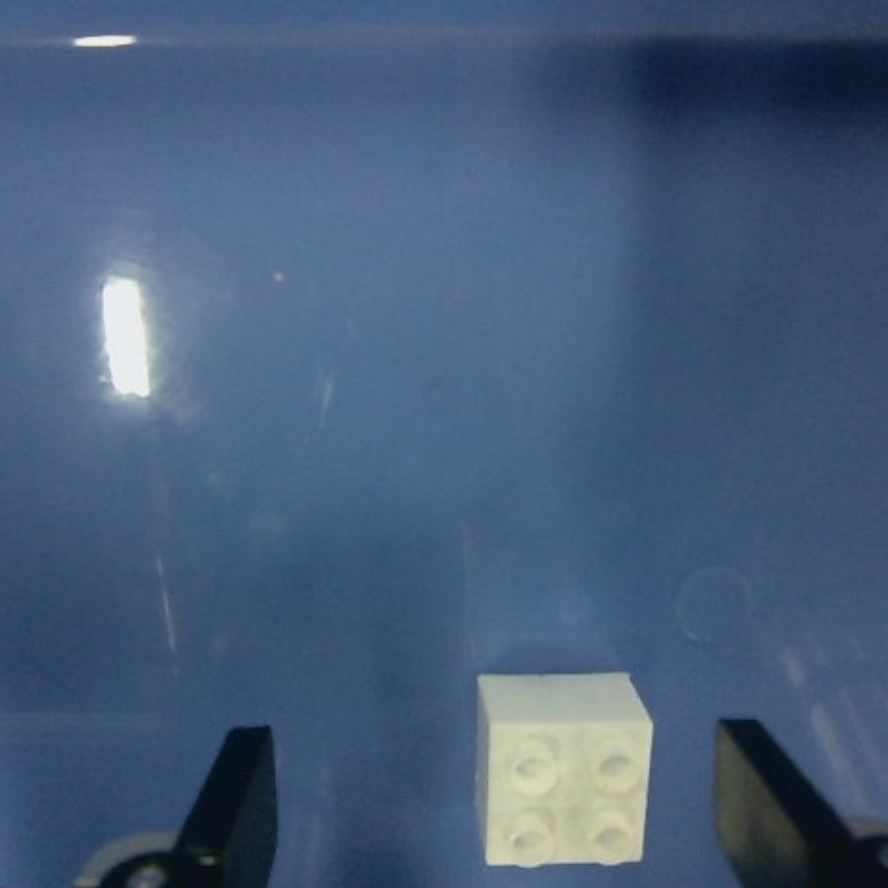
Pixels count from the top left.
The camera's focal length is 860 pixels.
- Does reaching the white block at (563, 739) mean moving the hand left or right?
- Confirmed: right.
